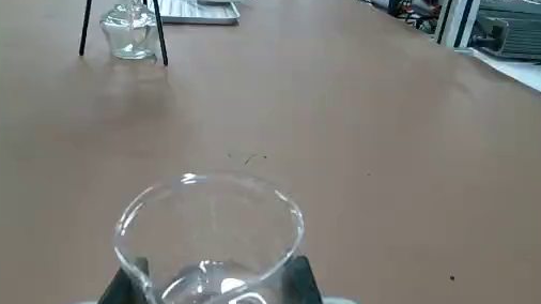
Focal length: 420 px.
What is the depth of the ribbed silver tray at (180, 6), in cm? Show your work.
Actual size: about 14.7 cm
Edge pixels: (159, 5), (236, 8)
Size in pixels = sqrt((236 - 159)^2 + (8 - 5)^2) = 77 px
Distance = focal length * actual size / size in pixels = 420 * 14.7 / 77 = 80.2 cm
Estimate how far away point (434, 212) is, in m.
0.284
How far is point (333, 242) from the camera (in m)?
0.251
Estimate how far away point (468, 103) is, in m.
0.474
